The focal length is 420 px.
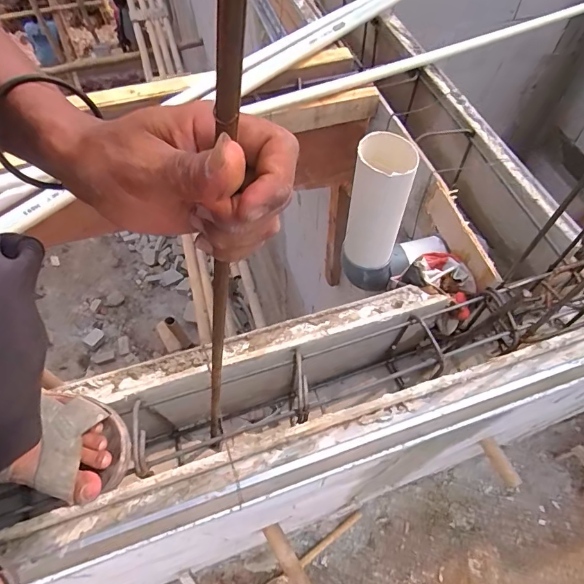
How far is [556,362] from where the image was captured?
23.21 inches

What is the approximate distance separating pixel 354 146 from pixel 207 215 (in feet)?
2.43

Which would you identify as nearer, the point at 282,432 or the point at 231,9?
the point at 231,9

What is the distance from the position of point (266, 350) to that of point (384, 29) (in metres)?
0.87

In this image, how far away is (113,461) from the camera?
503mm

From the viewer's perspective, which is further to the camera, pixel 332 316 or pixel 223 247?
pixel 332 316

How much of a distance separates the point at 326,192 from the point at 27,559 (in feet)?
4.13

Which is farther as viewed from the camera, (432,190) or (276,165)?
(432,190)

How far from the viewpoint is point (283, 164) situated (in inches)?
7.11

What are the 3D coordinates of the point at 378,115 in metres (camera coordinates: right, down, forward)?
(0.180, -0.361, 0.845)

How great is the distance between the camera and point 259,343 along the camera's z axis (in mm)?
614

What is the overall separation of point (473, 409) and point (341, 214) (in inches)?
29.17

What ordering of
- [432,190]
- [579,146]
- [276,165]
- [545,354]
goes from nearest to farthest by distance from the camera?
[276,165]
[545,354]
[432,190]
[579,146]

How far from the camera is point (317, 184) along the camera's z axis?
1009 mm

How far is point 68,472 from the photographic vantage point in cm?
48.5

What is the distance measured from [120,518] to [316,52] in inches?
34.89

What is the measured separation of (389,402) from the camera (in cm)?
54.9

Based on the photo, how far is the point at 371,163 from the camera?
0.51 m

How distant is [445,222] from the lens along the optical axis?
73.5 centimetres

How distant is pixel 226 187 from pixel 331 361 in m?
0.58

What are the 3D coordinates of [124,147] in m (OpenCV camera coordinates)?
(-0.072, -0.063, 0.187)

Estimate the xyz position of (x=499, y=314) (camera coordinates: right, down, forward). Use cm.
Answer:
(29.9, 3.2, 59.6)

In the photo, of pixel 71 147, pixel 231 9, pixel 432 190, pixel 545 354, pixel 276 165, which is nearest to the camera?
pixel 231 9
